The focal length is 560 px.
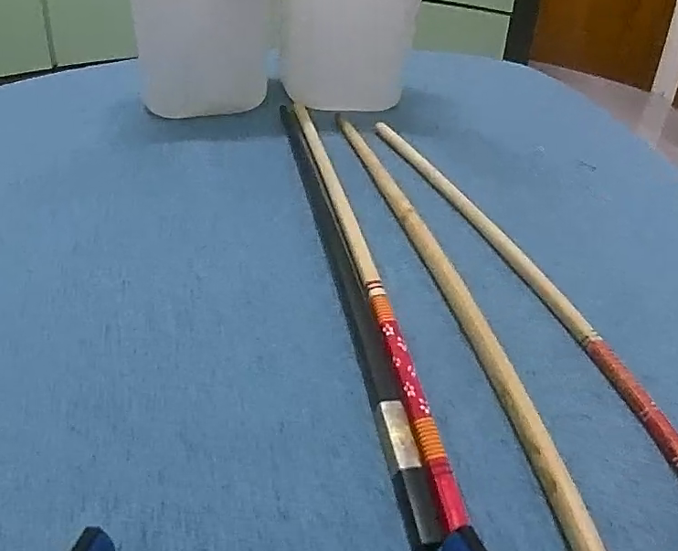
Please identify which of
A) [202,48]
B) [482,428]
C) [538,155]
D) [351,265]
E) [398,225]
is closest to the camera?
[482,428]

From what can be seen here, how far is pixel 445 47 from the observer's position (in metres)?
1.838

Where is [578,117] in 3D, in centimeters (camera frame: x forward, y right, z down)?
(35.5, 16.5, -11.5)

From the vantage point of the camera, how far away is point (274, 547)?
113 mm

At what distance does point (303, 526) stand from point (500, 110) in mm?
290

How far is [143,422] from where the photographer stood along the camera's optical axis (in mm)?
136

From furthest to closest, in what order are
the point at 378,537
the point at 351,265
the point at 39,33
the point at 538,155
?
the point at 39,33
the point at 538,155
the point at 351,265
the point at 378,537

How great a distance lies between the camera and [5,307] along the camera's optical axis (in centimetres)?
16.5

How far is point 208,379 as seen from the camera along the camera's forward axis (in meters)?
0.149

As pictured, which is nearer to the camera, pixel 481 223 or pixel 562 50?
pixel 481 223

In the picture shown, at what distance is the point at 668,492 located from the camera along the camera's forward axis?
13.2cm

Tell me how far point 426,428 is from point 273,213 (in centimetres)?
10.9

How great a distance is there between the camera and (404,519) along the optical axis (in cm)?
12.1

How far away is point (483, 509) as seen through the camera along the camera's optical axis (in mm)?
125

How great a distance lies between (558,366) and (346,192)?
0.111 meters

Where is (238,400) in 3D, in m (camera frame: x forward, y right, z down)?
(0.144, -0.027, 0.033)

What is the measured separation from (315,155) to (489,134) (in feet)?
0.357

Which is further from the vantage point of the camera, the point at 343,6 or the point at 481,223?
the point at 343,6

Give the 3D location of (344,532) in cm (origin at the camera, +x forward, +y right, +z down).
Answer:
(11.7, 0.2, 5.7)

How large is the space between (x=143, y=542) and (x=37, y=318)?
0.291ft

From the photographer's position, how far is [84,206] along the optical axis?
214 millimetres

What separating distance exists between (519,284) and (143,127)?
197mm
